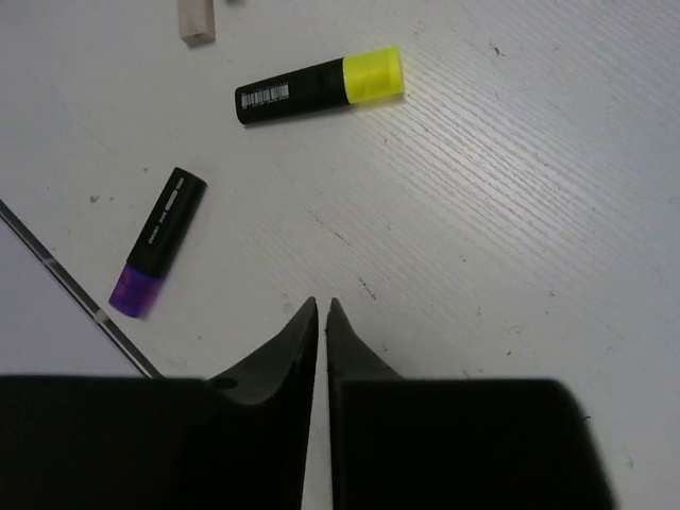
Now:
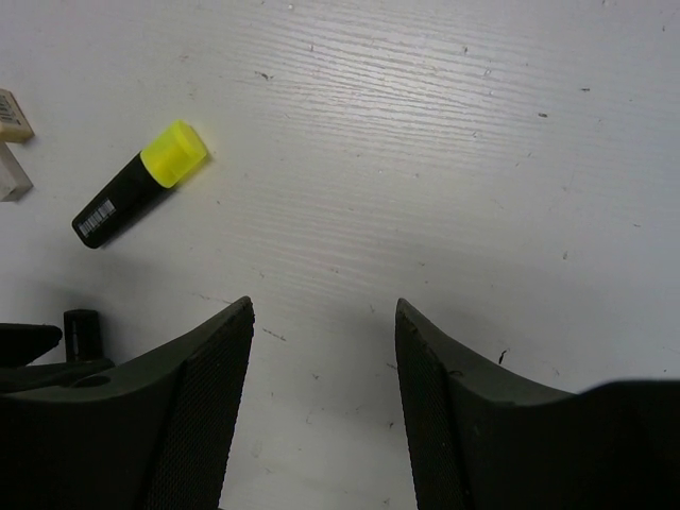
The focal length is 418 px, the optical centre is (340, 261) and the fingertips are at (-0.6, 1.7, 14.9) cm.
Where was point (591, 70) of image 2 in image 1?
out of view
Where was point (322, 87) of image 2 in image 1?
[545, 87]
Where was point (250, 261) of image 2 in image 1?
[384, 209]
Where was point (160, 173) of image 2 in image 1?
[353, 86]
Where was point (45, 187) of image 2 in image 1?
[225, 47]
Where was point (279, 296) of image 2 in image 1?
[394, 256]
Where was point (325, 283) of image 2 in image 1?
[446, 265]
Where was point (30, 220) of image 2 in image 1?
[193, 70]
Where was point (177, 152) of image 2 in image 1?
[382, 75]
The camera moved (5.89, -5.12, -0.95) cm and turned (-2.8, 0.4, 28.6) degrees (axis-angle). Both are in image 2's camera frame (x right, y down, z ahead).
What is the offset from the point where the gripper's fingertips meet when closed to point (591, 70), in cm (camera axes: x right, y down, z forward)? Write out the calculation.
Match in image 1: out of view, so can't triangulate
Depth ≈ 20.0 cm
Right of the camera ≈ 12.2 cm
Down from the camera ≈ -9.3 cm
Offset = (right, down, depth) - fingertips = (12.2, -9.3, 20.0) - (-0.6, 1.7, 14.9) = (12.8, -11.0, 5.1) cm
Between the fingers? no
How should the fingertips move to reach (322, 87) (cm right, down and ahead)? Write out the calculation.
Match in image 1: (545, 87)
Lens distortion: small
Corrected for the turn = (545, 87) rotated by (2.8, -0.4, -28.6) degrees = (431, -15)
Parallax in x = 431 - 322 = 109 px
Pixels from centre = 431 - 340 = 91 px
Depth = (focal length · move right - pixels from centre · move ahead) / parallax = (418 · 5.89 - 91 · (-0.95)) / 109 = (2462.02 - (-86.45)) / 109 = 2548.47 / 109 = 23.4 cm
Right of the camera = (x - centre x) · depth / focal length = (322 - 340) · 23.4 / 418 = -1.0 cm
Down from the camera = (y - centre y) · depth / focal length = (87 - 261) · 23.4 / 418 = -9.7 cm
Offset = (right, down, depth) - fingertips = (-1.0, -9.7, 23.4) - (-0.6, 1.7, 14.9) = (-0.4, -11.4, 8.5) cm
Between the fingers? no
